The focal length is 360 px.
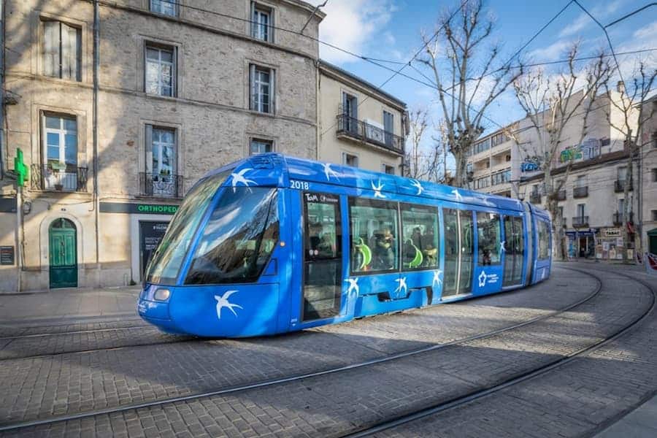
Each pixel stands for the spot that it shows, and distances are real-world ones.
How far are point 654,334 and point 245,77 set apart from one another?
16.4 m

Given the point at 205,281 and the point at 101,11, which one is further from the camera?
the point at 101,11

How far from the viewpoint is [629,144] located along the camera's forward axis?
28.5 metres

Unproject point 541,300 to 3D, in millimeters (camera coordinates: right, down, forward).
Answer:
(5663, 2166, 9625)

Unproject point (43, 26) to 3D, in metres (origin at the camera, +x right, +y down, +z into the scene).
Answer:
(-10.45, -7.05, 13.26)

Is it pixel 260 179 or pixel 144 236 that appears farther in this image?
pixel 144 236

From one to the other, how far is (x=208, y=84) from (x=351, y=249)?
41.9 feet

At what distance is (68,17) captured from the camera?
43.9 ft

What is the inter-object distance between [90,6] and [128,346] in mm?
14287

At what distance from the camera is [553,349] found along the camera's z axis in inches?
209

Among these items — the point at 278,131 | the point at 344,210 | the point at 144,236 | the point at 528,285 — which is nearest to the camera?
the point at 344,210

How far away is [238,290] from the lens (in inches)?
203

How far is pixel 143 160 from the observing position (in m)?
14.5

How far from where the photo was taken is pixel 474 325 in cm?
681

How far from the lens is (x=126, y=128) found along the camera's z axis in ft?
46.7

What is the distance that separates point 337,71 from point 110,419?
19802 mm

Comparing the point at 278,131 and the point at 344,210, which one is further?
the point at 278,131

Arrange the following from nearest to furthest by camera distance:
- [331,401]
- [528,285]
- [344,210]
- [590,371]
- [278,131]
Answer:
[331,401] < [590,371] < [344,210] < [528,285] < [278,131]

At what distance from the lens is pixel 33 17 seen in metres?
12.9

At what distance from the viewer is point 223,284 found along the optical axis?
5098mm

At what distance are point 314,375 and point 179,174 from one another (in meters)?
13.1

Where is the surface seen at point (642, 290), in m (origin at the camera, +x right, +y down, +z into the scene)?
(9.98, 2.28, 11.48)

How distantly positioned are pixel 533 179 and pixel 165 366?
4857 centimetres
